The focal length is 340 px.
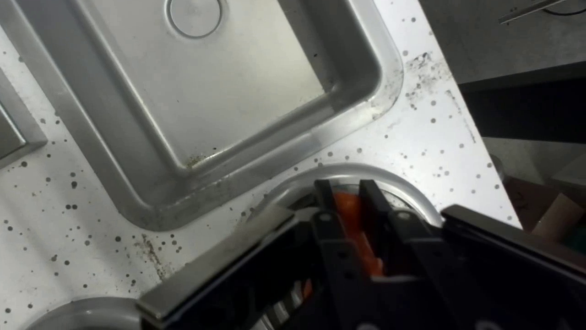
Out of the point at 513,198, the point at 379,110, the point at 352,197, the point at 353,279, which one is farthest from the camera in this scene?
the point at 513,198

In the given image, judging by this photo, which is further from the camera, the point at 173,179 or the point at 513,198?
the point at 513,198

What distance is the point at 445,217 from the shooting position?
0.128 m

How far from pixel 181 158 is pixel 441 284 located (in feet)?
0.737

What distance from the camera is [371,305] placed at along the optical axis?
7.9cm

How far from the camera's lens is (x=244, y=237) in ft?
0.372

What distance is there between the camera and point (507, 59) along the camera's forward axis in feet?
2.811

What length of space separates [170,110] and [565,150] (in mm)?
1041

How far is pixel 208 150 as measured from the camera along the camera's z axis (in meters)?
0.270

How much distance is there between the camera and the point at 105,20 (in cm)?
25.4

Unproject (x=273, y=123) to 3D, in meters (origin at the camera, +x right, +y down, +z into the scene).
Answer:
(-0.016, -0.034, 0.270)

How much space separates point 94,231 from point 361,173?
0.165 meters

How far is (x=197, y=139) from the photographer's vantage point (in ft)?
0.879

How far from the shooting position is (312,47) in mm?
265

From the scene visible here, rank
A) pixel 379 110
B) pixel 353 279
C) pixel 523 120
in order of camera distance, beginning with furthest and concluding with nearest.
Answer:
pixel 523 120
pixel 379 110
pixel 353 279

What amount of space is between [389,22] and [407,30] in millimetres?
11

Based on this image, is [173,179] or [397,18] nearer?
[397,18]

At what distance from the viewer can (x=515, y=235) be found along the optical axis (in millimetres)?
116

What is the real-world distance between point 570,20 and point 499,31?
0.602 feet

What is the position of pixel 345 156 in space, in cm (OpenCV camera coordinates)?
(3.2, -0.6, 20.7)

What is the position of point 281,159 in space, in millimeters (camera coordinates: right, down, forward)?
(-7, -4, 194)

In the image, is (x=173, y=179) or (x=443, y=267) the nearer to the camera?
(x=443, y=267)

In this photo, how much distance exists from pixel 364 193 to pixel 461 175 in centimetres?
9.1
